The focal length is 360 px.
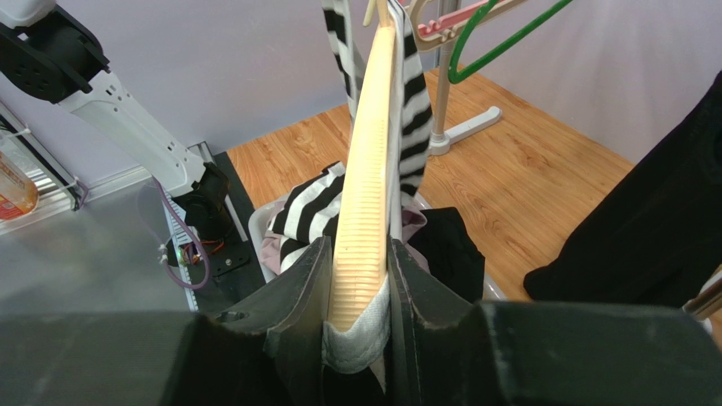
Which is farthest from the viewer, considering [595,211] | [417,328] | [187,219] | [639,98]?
[639,98]

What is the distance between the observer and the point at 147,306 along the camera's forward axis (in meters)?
0.610

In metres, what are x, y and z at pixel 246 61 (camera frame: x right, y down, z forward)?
(-0.253, -0.324, 0.835)

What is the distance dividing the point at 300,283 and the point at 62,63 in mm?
496

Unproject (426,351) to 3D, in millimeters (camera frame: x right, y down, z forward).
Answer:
(10, 22, 53)

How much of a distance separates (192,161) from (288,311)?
1.853ft

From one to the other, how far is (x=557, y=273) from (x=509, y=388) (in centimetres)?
57.5

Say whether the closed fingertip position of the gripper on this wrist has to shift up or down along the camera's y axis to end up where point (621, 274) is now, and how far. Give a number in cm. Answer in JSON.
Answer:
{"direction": "down", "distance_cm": 6.2}

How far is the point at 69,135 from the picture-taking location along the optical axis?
2.420 feet

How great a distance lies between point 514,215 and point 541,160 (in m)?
0.173

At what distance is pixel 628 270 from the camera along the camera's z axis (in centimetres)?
38.3

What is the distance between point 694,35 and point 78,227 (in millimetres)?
1172

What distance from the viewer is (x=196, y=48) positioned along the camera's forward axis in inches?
30.30

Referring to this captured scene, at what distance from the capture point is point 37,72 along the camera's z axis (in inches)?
16.19

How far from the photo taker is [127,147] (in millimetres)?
509

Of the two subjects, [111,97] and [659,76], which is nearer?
[111,97]

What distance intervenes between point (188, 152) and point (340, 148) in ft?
1.187

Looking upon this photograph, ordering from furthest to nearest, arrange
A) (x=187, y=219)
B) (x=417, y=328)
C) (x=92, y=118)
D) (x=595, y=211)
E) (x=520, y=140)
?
(x=520, y=140) > (x=187, y=219) > (x=595, y=211) > (x=92, y=118) > (x=417, y=328)

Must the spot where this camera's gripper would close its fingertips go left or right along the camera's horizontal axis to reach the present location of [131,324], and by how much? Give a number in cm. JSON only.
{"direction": "left", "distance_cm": 2.0}

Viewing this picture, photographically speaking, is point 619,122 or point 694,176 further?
point 619,122

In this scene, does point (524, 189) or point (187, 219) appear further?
point (524, 189)

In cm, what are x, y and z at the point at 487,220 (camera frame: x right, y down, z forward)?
(24.2, 3.4, 67.1)

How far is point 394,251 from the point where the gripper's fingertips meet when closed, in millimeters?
31

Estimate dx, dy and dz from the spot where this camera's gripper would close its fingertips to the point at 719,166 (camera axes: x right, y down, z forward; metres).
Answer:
(0.336, -0.050, 0.184)

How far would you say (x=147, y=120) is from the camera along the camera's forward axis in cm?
51.5

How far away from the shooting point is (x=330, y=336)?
0.113 meters

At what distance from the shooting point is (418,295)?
8.4cm
